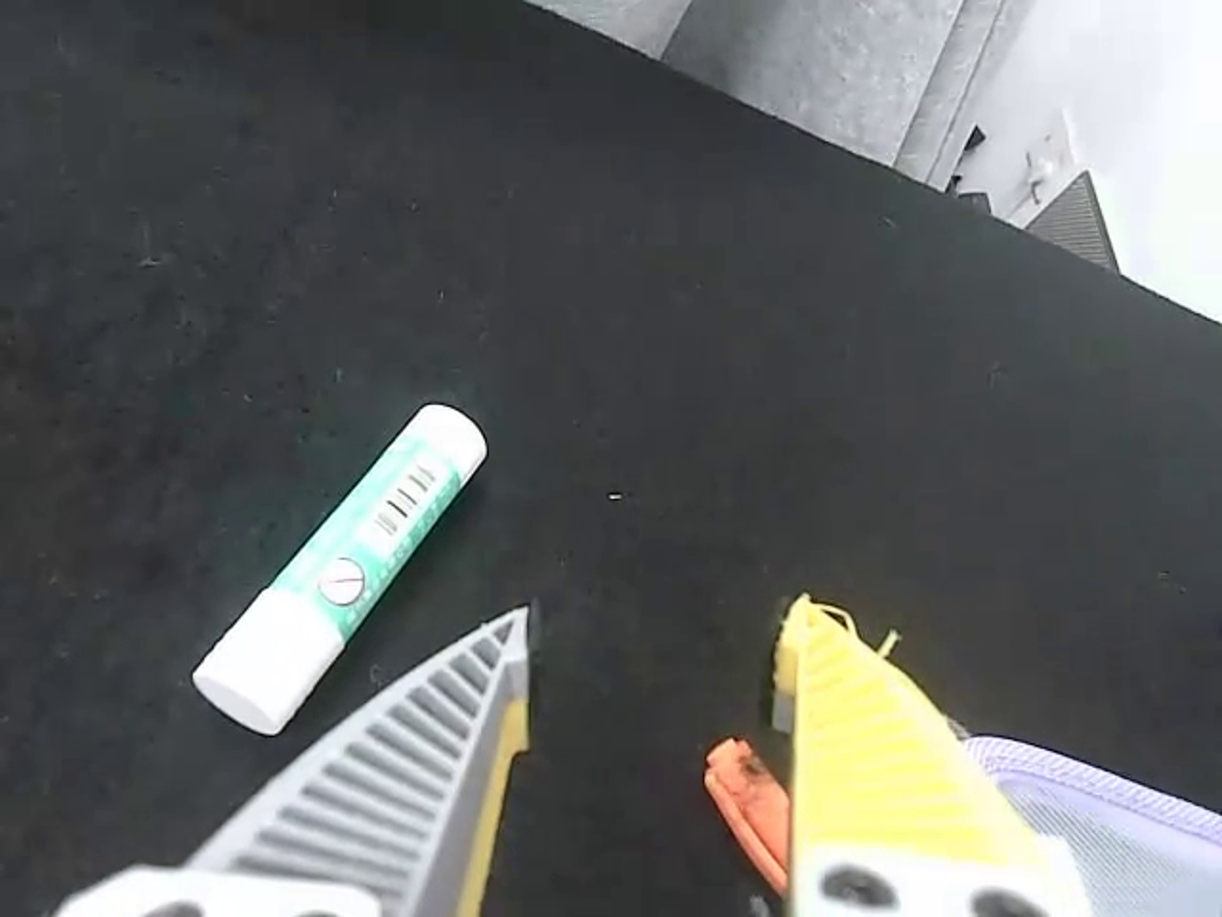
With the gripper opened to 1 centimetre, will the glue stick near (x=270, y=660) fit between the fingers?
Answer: No.
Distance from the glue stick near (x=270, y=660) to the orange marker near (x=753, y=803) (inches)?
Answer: That's roughly 4.6 inches.
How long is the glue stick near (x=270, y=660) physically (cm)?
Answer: around 8.9 centimetres
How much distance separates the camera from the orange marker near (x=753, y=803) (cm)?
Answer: About 20.8 centimetres.
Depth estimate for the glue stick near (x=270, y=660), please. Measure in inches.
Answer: Looks like 7.2 inches.
